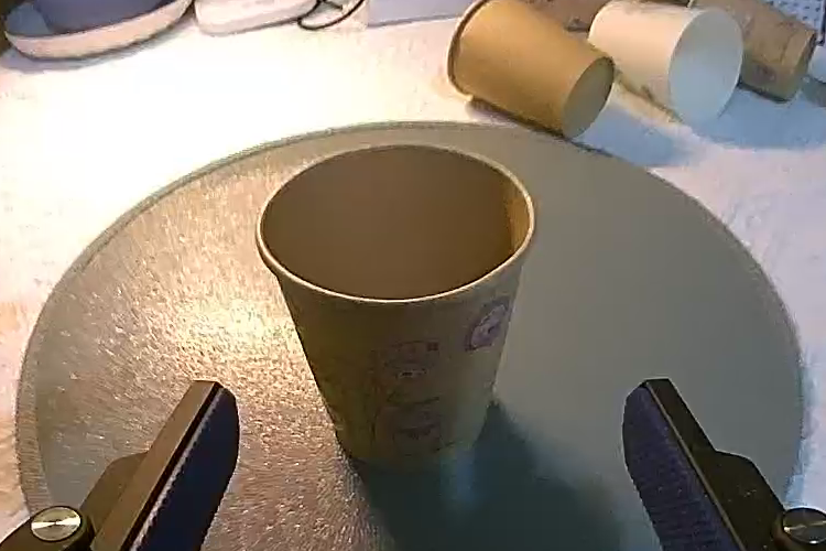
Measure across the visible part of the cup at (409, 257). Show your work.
Real span: about 9.1 cm
Opposite edges: (363, 148), (481, 427)
Span in the image = sqrt((481 - 363)^2 + (427 - 148)^2) = 303 px
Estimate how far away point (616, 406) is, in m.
0.223
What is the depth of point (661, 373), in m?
0.235
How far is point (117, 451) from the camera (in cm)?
20.7
